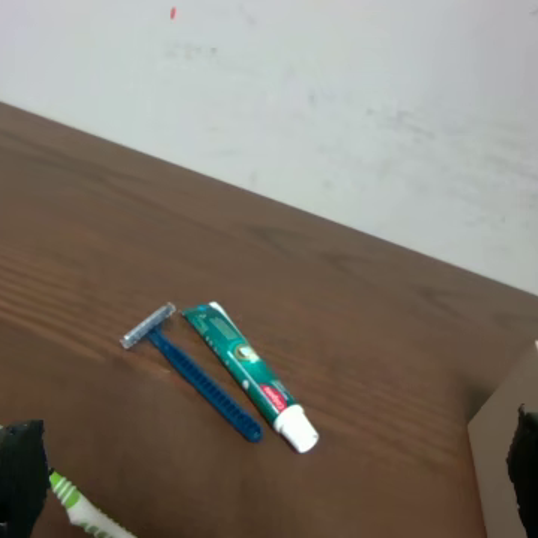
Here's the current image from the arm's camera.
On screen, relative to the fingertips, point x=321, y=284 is higher.
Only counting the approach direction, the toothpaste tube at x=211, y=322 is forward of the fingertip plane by 0.240 m.
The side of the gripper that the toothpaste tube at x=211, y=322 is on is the left.
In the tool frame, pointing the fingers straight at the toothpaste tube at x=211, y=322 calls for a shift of 0.044 m left and 0.123 m down.
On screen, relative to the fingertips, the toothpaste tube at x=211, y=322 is higher.
